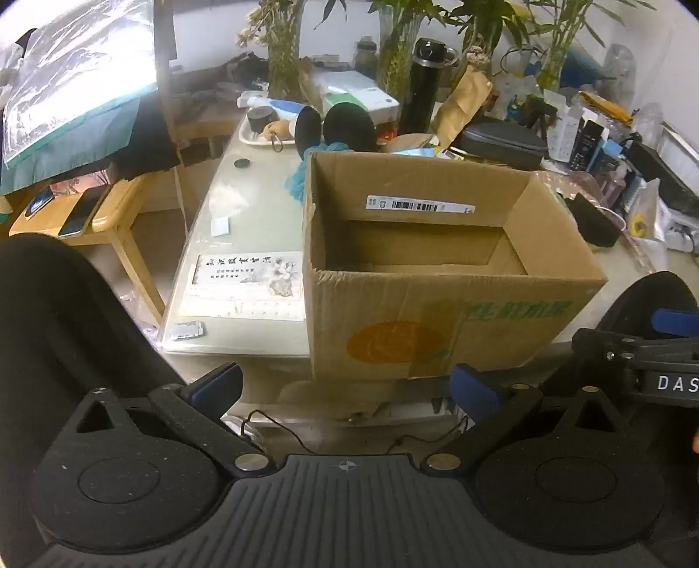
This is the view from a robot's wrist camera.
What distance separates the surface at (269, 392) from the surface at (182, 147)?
It's about 98.8cm.
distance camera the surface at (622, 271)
That's 46.7cm.
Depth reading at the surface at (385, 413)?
Maybe 63.0cm.
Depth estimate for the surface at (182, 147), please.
Estimated at 97.2cm.
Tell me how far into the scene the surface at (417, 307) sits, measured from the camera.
I'd say 22.6cm.
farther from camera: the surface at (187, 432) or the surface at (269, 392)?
I think the surface at (269, 392).
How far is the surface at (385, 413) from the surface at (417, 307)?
I'd say 47.1cm.
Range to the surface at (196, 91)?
Somewhere near 94.1cm.
